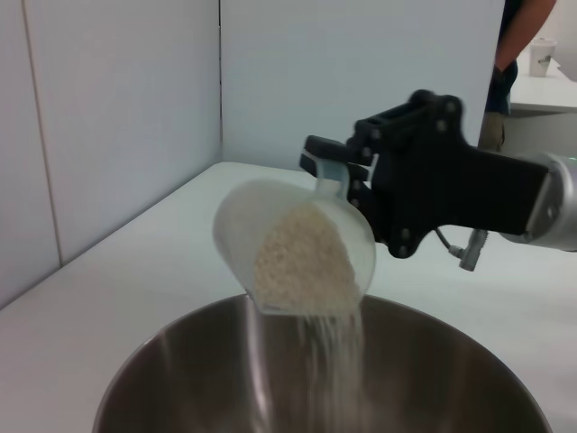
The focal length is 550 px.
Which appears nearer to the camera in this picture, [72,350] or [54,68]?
[72,350]

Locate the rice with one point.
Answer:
(302, 265)

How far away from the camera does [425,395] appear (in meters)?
0.35

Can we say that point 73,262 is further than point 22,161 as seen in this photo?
Yes

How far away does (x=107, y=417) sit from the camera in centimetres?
27.5

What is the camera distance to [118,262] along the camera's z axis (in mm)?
581

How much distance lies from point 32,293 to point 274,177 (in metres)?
0.41

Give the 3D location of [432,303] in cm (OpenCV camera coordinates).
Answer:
(14.3, 8.1, 52.8)

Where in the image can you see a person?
(510, 45)

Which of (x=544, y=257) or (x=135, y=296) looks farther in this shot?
(x=544, y=257)

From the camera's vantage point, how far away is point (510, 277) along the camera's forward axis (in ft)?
1.90

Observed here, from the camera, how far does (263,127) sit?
2.857ft

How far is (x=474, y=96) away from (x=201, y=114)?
1.268 ft

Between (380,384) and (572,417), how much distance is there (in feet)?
0.50

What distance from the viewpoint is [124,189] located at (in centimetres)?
65.6

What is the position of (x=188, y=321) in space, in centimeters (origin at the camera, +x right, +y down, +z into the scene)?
(-5.9, 6.5, 34.7)

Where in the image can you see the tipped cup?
(293, 238)

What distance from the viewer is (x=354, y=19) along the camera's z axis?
0.76 metres

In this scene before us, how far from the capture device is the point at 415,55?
75.2 cm

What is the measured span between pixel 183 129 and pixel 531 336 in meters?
0.51
